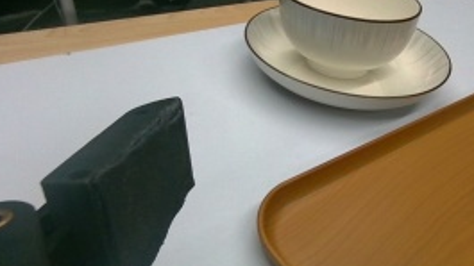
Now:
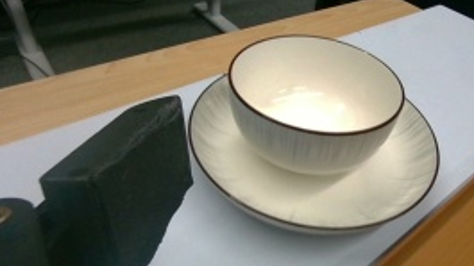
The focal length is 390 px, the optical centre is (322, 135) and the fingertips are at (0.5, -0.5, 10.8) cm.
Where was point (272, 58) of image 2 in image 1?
out of view
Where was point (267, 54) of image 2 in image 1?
out of view
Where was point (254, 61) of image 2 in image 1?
out of view
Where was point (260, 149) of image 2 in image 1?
[303, 48]
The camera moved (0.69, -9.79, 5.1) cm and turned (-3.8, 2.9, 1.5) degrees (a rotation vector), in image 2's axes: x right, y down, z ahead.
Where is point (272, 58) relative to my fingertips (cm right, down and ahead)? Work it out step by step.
Same point in image 1: out of view, so can't triangulate
Estimated depth ≈ 28.7 cm
Right of the camera ≈ -3.6 cm
Down from the camera ≈ -5.8 cm
Offset = (right, down, depth) - fingertips = (-3.6, -5.8, 28.7) - (0.5, -0.5, 10.8) = (-4.1, -5.3, 17.9) cm
Between the fingers? no
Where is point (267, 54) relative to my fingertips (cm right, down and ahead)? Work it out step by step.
Same point in image 1: out of view, so can't triangulate
Estimated depth ≈ 28.4 cm
Right of the camera = (x - centre x) * depth / focal length = (267 - 322) * 28.4 / 390 = -4.0 cm
Down from the camera = (y - centre y) * depth / focal length = (54 - 135) * 28.4 / 390 = -5.9 cm
Offset = (right, down, depth) - fingertips = (-4.0, -5.9, 28.4) - (0.5, -0.5, 10.8) = (-4.5, -5.4, 17.6) cm
Between the fingers? no
